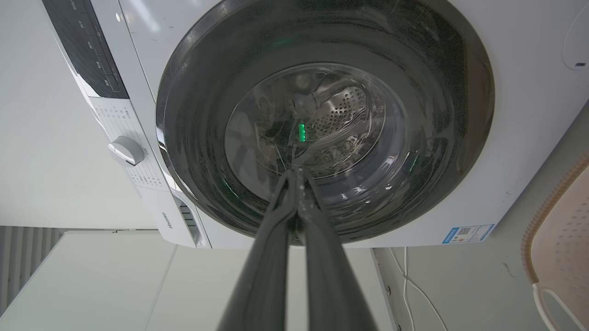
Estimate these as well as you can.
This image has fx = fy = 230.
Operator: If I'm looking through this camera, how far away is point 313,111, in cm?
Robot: about 39.4 cm
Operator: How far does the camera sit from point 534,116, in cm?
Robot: about 36.7 cm
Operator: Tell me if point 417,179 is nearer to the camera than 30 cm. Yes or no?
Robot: no
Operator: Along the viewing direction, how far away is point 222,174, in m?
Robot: about 0.403 m
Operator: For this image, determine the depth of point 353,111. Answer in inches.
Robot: about 15.4 in
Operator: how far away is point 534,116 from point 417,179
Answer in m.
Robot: about 0.222 m
